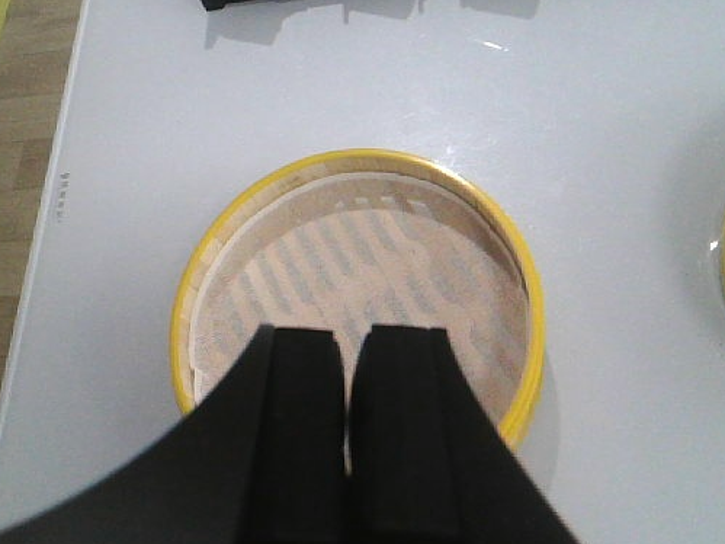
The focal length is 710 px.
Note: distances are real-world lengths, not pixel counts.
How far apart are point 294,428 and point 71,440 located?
1.482 feet

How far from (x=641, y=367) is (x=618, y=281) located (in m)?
0.055

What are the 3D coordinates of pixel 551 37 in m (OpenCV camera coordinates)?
(0.143, -0.177, 0.531)

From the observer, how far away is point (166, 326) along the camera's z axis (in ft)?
1.667

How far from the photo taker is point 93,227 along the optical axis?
0.550 meters

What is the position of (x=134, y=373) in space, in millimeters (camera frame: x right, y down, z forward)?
(-158, 69, 499)

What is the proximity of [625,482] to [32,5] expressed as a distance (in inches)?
83.82

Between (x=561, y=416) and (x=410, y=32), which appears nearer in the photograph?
(x=561, y=416)

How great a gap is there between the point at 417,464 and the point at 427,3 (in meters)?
0.540

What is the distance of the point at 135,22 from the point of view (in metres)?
0.621

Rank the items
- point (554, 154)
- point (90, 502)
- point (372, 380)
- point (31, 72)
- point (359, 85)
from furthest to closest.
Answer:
point (31, 72) > point (359, 85) > point (554, 154) > point (372, 380) > point (90, 502)

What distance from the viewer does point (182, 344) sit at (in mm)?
437

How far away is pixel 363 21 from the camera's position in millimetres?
572

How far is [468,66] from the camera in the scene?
0.536 meters

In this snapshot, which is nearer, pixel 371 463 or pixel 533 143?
pixel 371 463

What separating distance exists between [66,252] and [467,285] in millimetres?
310

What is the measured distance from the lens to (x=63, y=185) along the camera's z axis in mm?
570

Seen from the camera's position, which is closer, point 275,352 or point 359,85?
point 275,352

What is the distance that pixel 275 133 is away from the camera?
0.550 meters

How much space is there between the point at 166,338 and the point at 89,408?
0.223 ft

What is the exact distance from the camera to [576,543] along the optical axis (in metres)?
0.073

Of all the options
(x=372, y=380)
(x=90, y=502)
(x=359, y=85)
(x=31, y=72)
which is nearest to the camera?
(x=90, y=502)

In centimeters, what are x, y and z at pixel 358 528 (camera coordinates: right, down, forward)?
(0.0, 2.6, 7.6)
